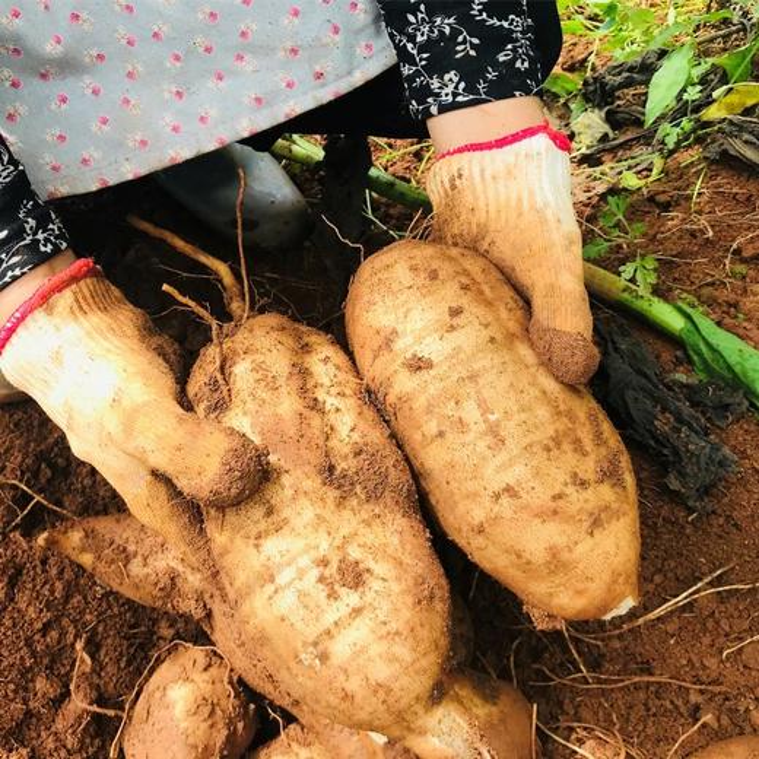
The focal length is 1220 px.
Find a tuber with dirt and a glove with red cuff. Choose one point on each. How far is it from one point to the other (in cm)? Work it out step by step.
Tuber with dirt: pixel (495, 431), depth ≈ 69.5 cm
Glove with red cuff: pixel (524, 234), depth ≈ 73.6 cm
Gap in the image plane ≈ 11.9 cm
Depth gap = 73.6 - 69.5 = 4.1 cm
Straight-line distance = sqrt(gap in the image plane^2 + depth gap^2) = sqrt(11.9^2 + 4.1^2) = 12.6 cm
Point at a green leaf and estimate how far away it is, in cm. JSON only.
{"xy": [669, 82], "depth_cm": 98.5}
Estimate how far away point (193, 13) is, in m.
0.78
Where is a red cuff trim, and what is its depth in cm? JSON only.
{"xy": [513, 140], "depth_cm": 73.8}
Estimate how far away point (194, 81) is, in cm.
80.1
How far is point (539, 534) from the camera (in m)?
0.69
